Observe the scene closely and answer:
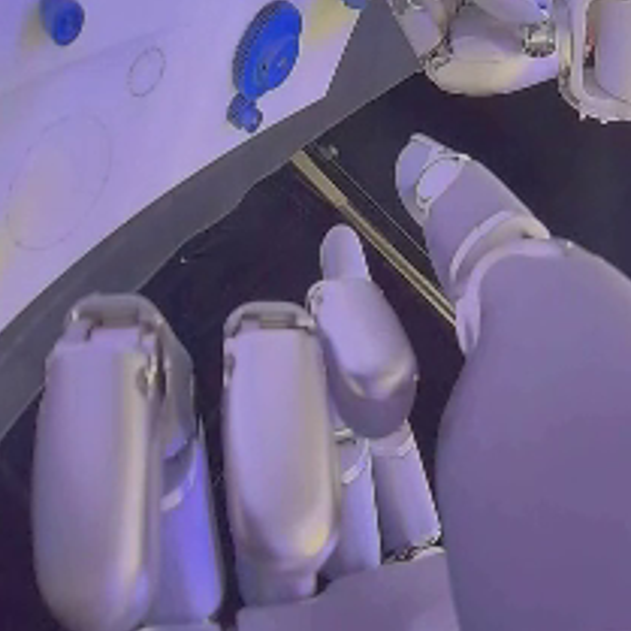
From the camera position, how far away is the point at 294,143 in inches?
18.05

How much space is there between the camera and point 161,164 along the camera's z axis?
0.868 ft

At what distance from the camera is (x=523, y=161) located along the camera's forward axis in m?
1.010

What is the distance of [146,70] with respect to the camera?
0.201 meters

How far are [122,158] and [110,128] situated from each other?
0.94 inches

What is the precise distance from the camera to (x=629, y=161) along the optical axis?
88.2 centimetres

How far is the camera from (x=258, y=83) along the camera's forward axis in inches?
10.80

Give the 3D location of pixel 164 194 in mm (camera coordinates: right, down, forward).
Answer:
(-112, -68, 292)

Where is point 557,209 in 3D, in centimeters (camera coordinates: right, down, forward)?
(68.0, -25.2, 101.1)

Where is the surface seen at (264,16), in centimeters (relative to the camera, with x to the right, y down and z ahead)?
(-4.2, -15.5, 24.8)

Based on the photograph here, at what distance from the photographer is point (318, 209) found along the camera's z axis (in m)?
1.016

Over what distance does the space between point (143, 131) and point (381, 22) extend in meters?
0.330

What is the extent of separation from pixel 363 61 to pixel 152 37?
35.0 centimetres

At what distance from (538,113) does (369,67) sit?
718mm

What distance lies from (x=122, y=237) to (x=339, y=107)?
33.6cm

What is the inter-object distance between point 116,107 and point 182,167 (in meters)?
0.094

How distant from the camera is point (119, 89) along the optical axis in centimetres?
19.1

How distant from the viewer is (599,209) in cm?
95.6
